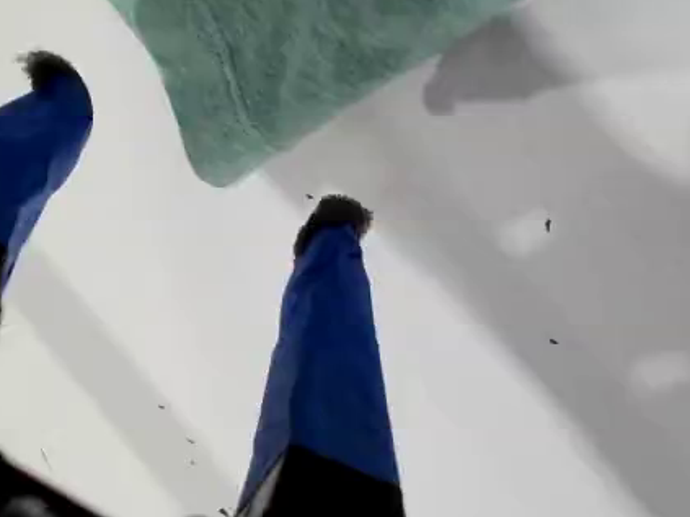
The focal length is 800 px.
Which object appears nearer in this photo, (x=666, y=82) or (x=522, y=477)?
(x=666, y=82)

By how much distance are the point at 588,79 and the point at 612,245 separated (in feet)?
0.097

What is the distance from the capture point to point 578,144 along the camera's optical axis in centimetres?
13.8

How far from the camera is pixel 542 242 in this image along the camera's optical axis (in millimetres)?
149

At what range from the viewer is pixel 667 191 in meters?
0.134

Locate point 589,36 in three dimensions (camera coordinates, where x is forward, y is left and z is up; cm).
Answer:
(12.9, -3.8, 3.5)

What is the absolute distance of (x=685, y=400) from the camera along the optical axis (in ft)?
0.490

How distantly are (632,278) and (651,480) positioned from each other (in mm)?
45

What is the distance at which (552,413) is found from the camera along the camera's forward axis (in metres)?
0.166

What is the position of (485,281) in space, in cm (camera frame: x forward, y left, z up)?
(15.9, -2.8, -0.5)

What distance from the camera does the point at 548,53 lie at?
0.436ft

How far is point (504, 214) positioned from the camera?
0.151 metres

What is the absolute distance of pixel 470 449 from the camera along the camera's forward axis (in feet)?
0.597

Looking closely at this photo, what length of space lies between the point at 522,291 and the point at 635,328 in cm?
2.1

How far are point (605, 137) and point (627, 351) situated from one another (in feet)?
0.135

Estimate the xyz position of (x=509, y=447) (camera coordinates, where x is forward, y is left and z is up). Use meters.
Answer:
(0.176, -0.036, -0.041)

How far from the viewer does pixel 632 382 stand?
0.153 metres

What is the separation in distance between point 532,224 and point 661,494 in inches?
2.40
